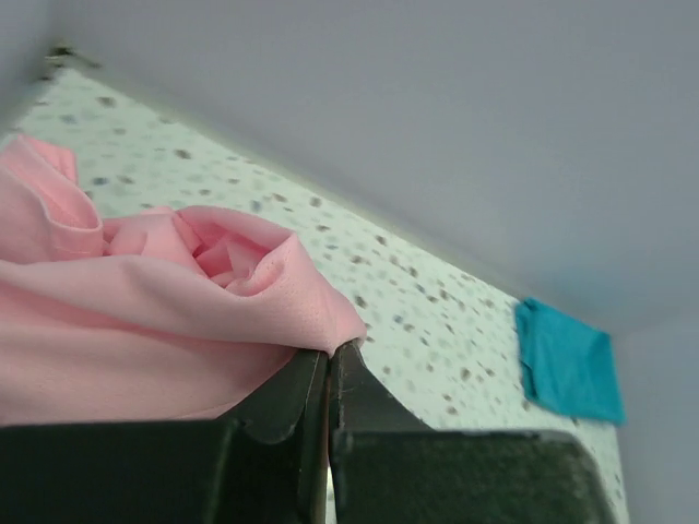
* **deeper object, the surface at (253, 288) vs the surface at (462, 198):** The surface at (462, 198)
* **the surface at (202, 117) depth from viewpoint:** 618 millimeters
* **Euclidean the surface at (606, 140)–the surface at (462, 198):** 210 millimeters
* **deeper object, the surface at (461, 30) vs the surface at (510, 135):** The surface at (510, 135)
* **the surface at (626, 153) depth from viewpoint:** 551 millimeters
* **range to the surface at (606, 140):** 540 millimeters
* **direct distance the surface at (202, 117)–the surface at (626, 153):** 586 millimeters
